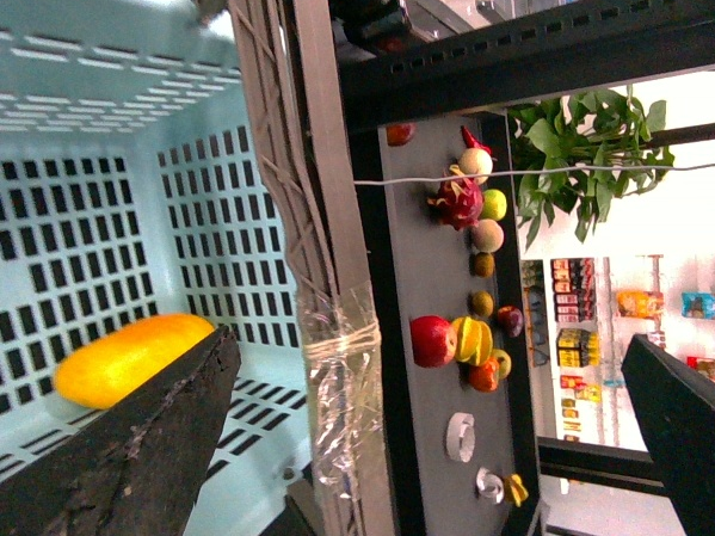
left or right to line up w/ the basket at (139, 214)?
left
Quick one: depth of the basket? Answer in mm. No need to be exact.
415
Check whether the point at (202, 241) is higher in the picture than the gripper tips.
yes
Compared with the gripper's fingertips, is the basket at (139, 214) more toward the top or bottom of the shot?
top
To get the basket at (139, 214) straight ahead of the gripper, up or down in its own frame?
down
